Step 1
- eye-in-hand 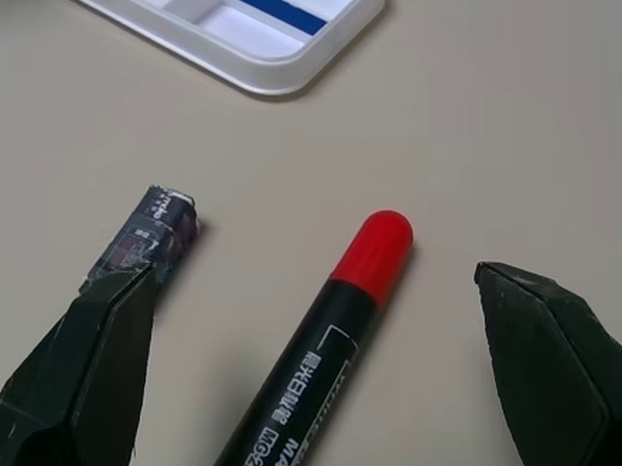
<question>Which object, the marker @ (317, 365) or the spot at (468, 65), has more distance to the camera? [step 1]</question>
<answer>The spot at (468, 65).</answer>
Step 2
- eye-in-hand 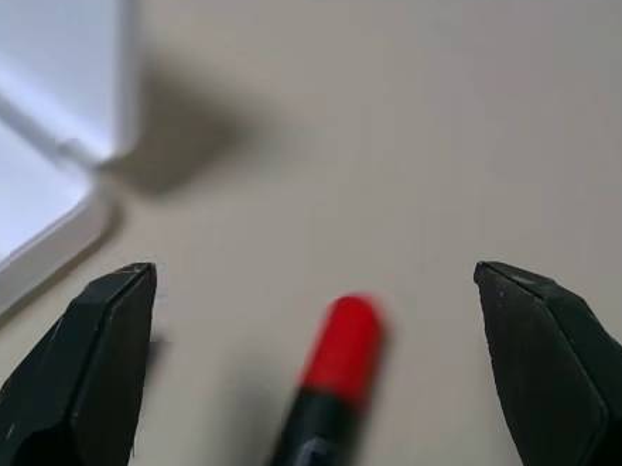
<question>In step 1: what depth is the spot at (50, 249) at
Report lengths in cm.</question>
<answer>17.4 centimeters.</answer>
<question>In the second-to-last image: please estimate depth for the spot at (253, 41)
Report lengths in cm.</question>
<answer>23.1 centimeters.</answer>
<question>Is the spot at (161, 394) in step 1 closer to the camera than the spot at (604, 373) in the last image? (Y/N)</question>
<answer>N.</answer>
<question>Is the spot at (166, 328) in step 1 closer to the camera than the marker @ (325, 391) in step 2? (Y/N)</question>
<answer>N.</answer>
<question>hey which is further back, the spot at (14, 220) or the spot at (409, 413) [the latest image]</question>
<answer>The spot at (14, 220).</answer>
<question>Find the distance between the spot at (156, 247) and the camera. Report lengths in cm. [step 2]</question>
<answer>18.5 centimeters.</answer>
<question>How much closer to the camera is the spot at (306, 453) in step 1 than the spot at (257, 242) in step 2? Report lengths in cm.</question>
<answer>3.9 centimeters.</answer>
